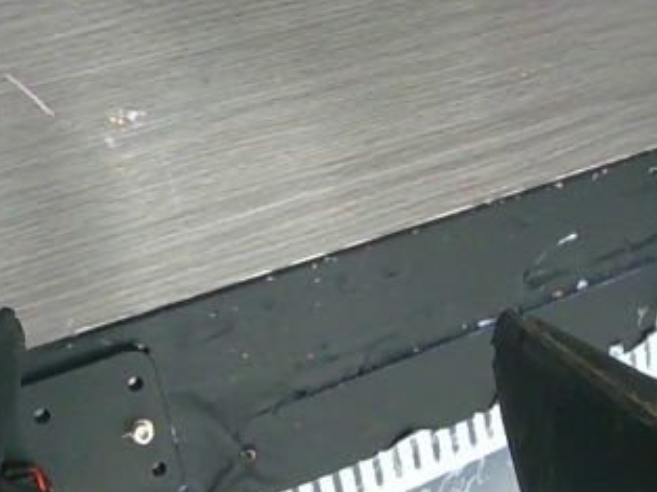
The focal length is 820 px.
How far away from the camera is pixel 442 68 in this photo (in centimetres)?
40.0

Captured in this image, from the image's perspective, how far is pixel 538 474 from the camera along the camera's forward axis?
12.9 centimetres

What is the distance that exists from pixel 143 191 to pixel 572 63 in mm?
234

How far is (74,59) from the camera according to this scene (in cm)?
32.6

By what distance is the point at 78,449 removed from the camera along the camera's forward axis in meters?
0.345

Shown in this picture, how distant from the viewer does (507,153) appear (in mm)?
422

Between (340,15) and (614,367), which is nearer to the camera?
(614,367)

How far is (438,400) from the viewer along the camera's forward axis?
0.420m

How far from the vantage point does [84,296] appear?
0.340m

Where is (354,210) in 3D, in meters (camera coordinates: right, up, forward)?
(0.012, 0.017, 0.389)

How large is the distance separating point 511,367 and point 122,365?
0.241 m

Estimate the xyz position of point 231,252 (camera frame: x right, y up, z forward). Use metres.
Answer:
(-0.044, -0.003, 0.366)

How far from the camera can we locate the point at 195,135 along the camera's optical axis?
35.2 centimetres

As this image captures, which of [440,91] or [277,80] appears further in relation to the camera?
[440,91]

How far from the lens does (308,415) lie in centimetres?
39.0

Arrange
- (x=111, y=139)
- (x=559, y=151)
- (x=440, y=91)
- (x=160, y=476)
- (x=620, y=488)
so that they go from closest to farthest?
1. (x=620, y=488)
2. (x=111, y=139)
3. (x=160, y=476)
4. (x=440, y=91)
5. (x=559, y=151)

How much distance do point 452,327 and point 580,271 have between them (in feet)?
0.275

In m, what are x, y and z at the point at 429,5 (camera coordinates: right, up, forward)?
(0.048, 0.115, 0.393)

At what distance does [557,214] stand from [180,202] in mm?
204

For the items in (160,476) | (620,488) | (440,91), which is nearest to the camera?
(620,488)

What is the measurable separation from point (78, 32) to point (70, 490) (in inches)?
7.52

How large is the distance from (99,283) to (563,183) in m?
0.245

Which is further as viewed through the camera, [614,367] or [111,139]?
[111,139]
